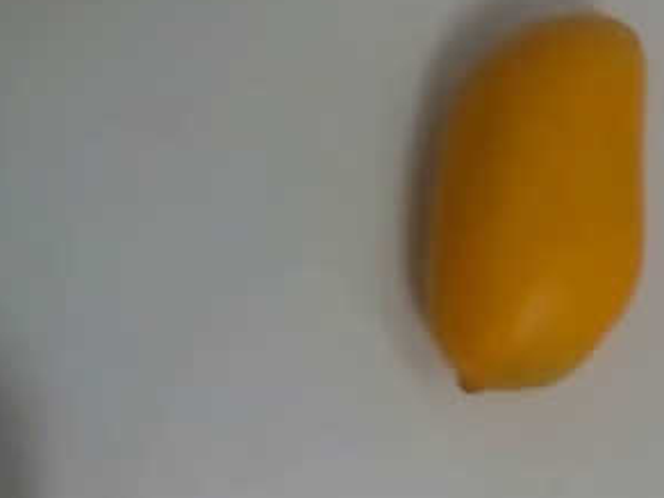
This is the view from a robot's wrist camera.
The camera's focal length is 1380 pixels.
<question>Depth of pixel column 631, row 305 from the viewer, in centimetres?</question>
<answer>46.7 centimetres.</answer>
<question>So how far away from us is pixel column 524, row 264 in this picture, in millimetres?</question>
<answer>400 millimetres.</answer>
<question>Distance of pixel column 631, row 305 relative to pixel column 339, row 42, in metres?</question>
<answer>0.129 metres.</answer>
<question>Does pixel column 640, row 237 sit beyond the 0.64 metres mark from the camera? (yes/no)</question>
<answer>No.</answer>
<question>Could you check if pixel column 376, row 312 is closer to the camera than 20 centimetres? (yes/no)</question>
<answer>No.</answer>
